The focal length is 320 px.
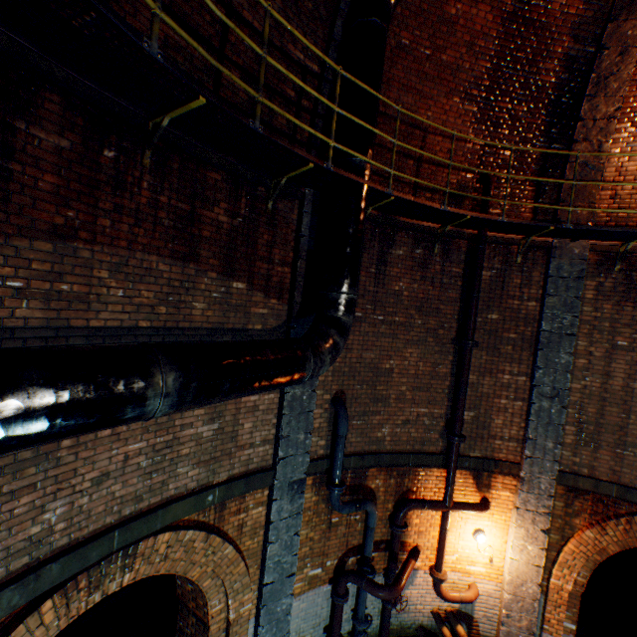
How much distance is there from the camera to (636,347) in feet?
21.2

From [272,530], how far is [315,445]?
5.16 feet

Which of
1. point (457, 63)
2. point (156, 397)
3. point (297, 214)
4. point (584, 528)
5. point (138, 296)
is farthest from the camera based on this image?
point (584, 528)

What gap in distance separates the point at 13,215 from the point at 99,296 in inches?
39.2

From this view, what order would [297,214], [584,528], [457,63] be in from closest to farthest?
[297,214] → [457,63] → [584,528]

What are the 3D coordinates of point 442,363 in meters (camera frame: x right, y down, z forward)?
(2.71, 0.99, 6.98)

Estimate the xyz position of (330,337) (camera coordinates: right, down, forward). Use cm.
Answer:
(18, 28, 460)

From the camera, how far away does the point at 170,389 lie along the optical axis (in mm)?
2508

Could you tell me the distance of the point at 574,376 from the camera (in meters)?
6.80

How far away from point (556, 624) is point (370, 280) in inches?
330

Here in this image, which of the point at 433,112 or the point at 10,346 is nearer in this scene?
the point at 10,346

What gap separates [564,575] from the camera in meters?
6.75

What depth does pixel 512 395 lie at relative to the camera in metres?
7.03

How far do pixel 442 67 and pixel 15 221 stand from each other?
7.10 metres

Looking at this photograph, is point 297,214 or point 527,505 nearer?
point 297,214

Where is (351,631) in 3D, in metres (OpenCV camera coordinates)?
(0.72, 6.78, 6.90)

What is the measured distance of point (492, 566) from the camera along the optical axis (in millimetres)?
7172

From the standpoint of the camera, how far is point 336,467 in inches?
235

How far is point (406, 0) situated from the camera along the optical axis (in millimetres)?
5363

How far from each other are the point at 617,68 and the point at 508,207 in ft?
9.28

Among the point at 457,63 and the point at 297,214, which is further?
the point at 457,63

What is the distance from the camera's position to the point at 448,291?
6.90 metres

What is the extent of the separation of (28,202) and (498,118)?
25.7 feet
